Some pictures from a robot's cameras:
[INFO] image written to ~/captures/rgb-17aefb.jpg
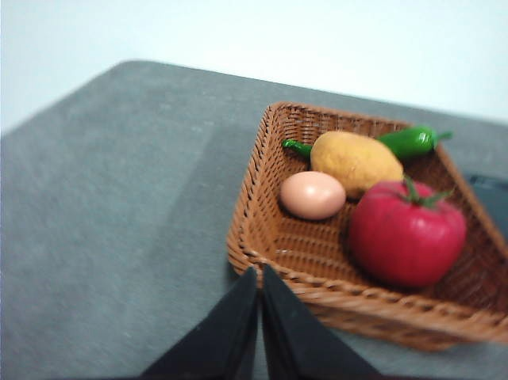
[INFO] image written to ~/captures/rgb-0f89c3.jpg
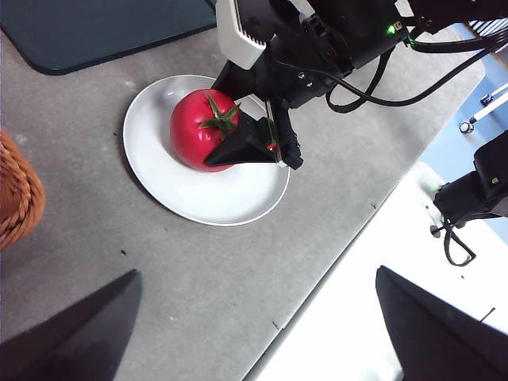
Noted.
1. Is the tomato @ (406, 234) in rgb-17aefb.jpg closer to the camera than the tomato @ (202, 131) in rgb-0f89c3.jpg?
yes
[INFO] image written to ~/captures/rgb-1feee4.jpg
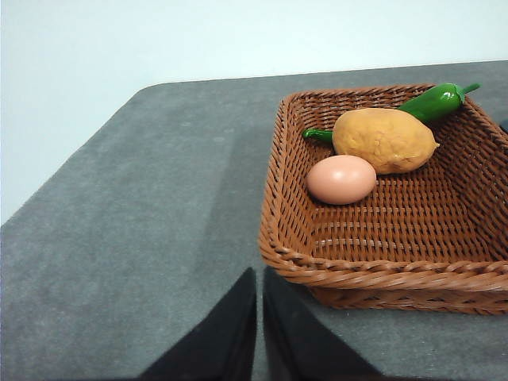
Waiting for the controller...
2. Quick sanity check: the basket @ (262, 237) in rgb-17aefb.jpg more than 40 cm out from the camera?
no
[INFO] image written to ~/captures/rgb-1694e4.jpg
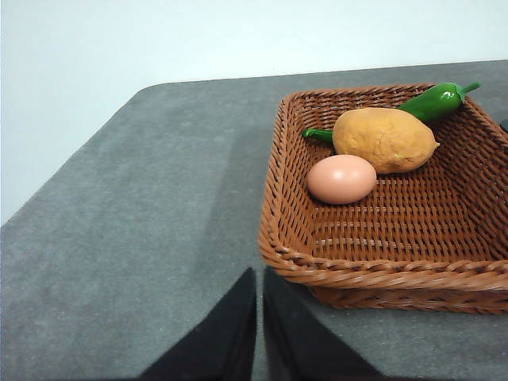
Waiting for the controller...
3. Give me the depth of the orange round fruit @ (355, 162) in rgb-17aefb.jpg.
33.6 cm
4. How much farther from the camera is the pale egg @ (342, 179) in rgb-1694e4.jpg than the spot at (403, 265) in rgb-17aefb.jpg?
5.3 cm
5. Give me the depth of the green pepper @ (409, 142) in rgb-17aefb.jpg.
38.3 cm
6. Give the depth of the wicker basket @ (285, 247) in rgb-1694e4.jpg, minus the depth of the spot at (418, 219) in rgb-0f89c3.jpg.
-30.7 cm
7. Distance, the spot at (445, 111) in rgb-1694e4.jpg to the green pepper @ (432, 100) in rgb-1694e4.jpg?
1.7 cm
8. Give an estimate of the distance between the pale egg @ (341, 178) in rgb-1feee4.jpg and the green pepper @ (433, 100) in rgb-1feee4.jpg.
14.5 cm
